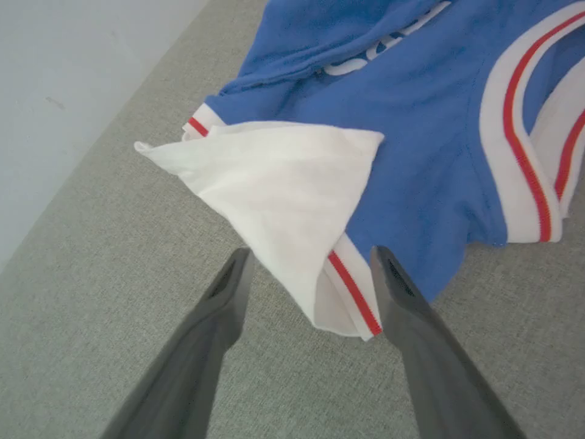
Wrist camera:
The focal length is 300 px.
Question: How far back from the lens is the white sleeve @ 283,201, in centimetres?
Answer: 16 centimetres

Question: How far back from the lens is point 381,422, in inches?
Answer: 5 inches

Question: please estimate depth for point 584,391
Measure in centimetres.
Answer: 11 centimetres

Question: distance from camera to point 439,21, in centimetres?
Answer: 16 centimetres

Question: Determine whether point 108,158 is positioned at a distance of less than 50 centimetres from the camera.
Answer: yes

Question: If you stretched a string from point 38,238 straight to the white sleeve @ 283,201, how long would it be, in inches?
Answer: 9 inches

